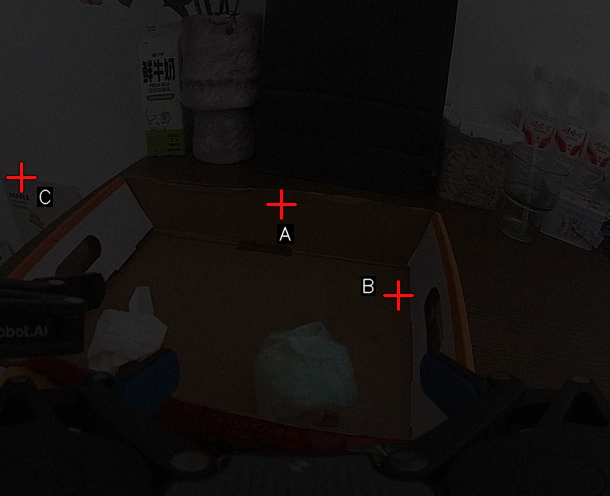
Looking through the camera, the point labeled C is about 911 mm away.
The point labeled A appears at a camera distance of 366 mm.
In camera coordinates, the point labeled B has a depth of 344 mm.
